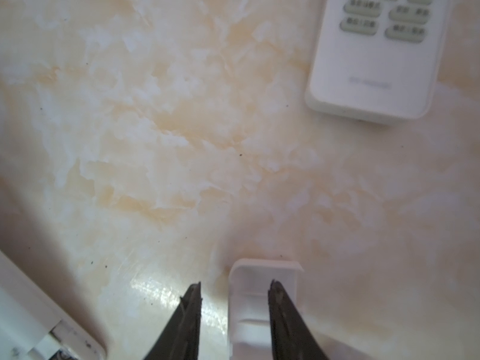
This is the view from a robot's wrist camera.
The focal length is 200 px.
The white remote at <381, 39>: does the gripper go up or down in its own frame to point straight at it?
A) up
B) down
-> A
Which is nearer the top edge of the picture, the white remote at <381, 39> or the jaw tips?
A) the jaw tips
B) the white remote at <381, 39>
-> B
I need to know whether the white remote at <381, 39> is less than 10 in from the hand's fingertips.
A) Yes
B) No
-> A
